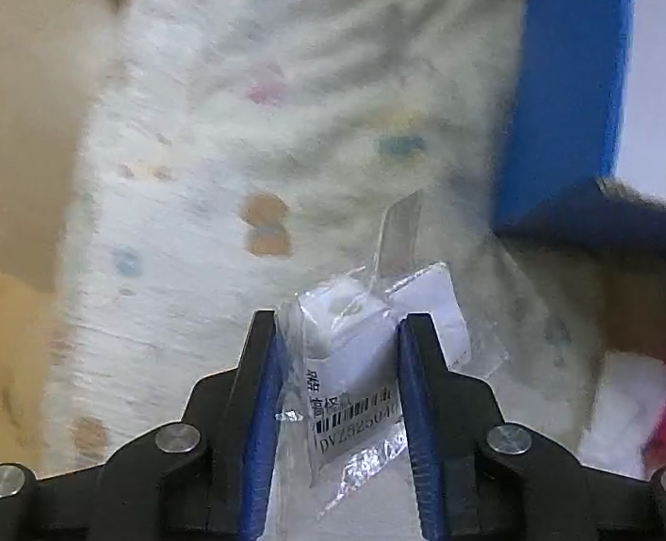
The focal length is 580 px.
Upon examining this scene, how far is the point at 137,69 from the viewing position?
0.261m

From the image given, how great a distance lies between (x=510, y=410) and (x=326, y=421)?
11.5 centimetres

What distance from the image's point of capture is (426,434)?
8.8cm

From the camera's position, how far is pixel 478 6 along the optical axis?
0.258 meters

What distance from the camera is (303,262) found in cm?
22.5

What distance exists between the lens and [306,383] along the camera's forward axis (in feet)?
0.368

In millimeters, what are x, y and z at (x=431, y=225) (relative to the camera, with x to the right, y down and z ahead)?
(39, -17, 225)

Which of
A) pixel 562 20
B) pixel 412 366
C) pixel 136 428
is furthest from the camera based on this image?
pixel 136 428

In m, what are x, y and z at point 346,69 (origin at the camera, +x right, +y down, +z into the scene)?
(0.006, -0.091, 0.251)

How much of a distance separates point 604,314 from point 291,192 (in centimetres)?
13.7

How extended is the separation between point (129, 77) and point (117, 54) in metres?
0.019

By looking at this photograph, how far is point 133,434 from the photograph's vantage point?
0.642 ft

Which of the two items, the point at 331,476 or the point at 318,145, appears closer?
the point at 331,476

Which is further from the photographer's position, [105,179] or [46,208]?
[46,208]

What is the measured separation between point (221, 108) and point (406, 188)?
0.089 meters

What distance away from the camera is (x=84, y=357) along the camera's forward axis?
8.12 inches

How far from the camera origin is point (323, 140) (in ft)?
0.780

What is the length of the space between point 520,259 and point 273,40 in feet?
0.490

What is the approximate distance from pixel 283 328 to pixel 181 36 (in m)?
0.204

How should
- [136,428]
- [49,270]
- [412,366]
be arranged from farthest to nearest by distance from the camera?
[49,270] > [136,428] > [412,366]

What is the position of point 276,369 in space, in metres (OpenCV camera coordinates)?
(-0.011, 0.019, 0.111)

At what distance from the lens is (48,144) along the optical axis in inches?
31.72

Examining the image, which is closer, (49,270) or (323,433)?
(323,433)
